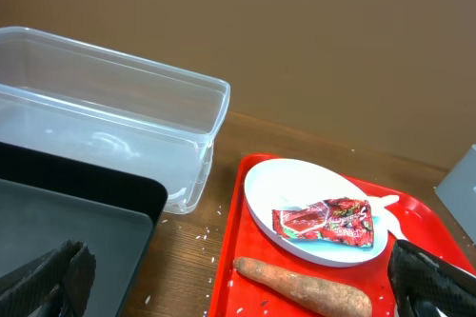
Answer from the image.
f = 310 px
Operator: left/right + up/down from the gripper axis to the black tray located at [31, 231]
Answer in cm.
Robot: 18.8 cm to the left / 11.8 cm down
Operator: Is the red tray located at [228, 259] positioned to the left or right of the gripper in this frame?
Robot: Left
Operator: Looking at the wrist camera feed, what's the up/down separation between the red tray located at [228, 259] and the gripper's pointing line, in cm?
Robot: 15.4 cm down
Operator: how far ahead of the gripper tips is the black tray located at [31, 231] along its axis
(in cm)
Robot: 14.3 cm
